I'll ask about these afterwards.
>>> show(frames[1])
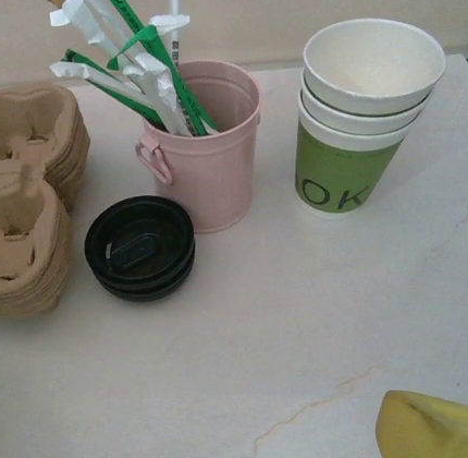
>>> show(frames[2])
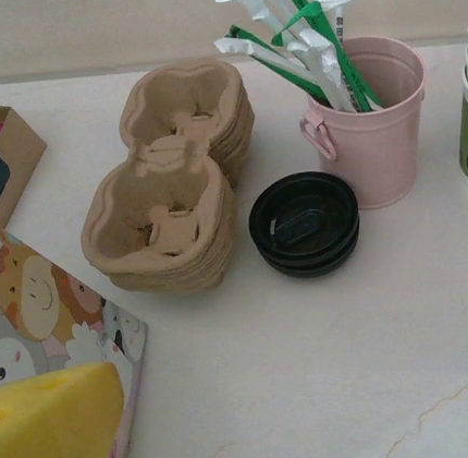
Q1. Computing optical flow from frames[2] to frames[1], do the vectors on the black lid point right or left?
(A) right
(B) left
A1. B

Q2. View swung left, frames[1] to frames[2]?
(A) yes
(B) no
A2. A

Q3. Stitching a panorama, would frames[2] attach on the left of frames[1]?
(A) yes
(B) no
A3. A

